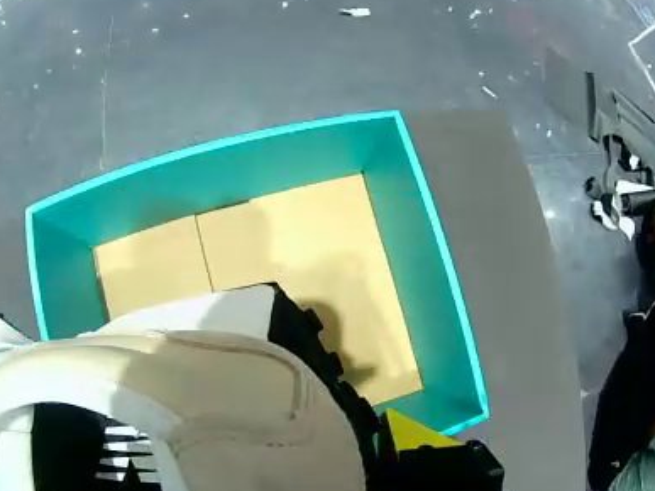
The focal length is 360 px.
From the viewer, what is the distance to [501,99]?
4.938ft

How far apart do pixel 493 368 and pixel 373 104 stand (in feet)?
3.900

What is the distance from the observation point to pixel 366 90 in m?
1.373

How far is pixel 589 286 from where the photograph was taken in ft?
4.555

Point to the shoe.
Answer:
[193,454]

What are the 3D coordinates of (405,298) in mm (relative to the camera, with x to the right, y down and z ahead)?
(90, 61, 404)

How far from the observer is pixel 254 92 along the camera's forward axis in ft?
4.246

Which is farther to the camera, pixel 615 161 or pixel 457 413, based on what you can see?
pixel 615 161

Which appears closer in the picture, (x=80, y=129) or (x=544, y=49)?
(x=80, y=129)

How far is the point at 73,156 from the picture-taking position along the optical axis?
1.140 metres

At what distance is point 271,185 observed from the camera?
0.399 m

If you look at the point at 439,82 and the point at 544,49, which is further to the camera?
the point at 544,49

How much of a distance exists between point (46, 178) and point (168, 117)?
573mm

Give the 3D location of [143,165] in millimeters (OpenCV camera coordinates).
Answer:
(-159, -73, 276)

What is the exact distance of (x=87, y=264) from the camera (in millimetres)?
353

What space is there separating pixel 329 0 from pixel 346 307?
164.4cm

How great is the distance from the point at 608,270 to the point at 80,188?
6.669 ft

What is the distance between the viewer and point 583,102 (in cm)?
165.1
